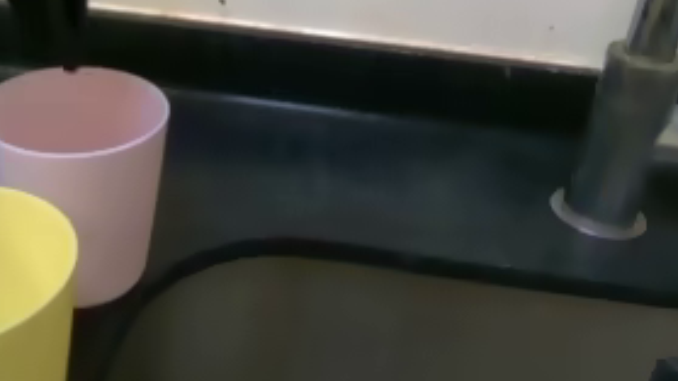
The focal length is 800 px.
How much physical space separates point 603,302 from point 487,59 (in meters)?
0.166

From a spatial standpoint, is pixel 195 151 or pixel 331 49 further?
pixel 331 49

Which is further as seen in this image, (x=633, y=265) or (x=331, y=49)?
(x=331, y=49)

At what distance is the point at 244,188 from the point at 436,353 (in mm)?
131

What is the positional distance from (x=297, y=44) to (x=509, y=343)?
21.7 centimetres

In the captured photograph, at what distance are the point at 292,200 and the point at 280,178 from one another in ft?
0.065

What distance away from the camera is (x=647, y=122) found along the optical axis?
1.305ft

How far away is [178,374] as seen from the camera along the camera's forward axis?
0.343m

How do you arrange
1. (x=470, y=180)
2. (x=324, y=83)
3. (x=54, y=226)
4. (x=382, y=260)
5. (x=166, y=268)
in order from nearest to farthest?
(x=54, y=226), (x=166, y=268), (x=382, y=260), (x=470, y=180), (x=324, y=83)

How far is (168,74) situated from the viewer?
0.504m

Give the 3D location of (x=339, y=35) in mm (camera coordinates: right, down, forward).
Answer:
(-1, -99, 499)

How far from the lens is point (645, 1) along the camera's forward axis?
379mm

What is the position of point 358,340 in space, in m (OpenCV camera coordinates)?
(0.008, 0.068, 0.375)

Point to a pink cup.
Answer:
[76,197]

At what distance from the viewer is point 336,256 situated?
1.313 ft

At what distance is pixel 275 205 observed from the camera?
42.0cm

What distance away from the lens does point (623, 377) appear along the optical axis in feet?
1.252

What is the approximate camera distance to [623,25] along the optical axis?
492 mm
